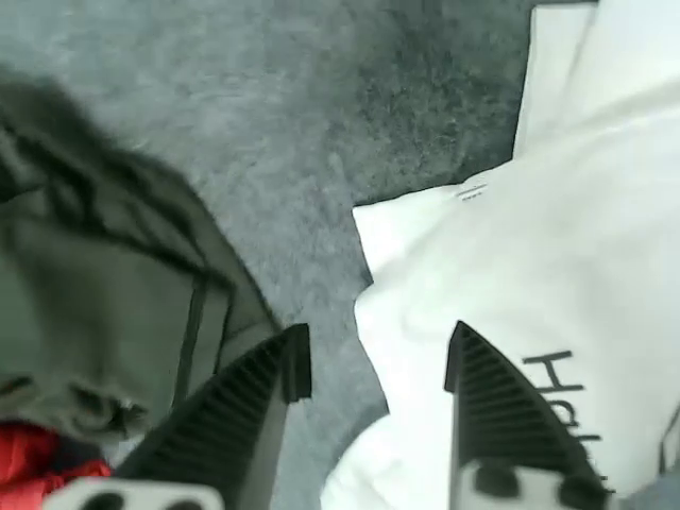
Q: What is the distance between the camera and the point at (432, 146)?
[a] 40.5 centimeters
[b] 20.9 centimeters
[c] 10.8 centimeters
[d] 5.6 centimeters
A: b
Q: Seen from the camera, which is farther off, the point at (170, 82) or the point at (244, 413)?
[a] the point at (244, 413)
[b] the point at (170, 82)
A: b
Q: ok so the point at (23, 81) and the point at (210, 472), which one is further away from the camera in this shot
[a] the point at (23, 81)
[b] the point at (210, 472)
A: a
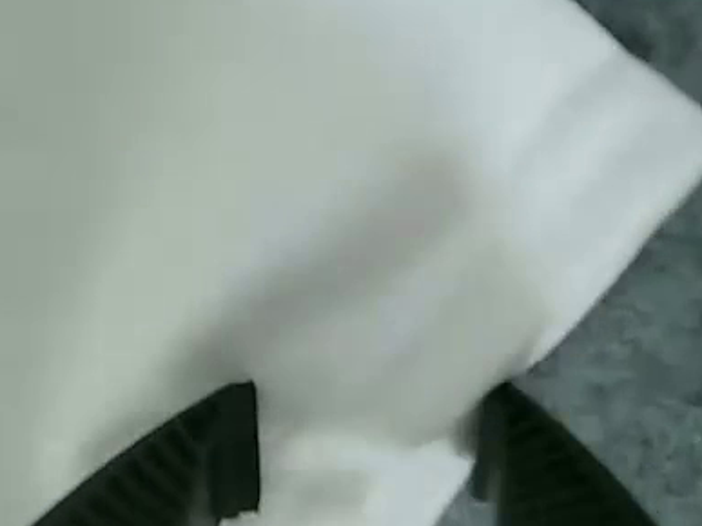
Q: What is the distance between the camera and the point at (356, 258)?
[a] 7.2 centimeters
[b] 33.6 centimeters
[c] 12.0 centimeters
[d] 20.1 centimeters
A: c
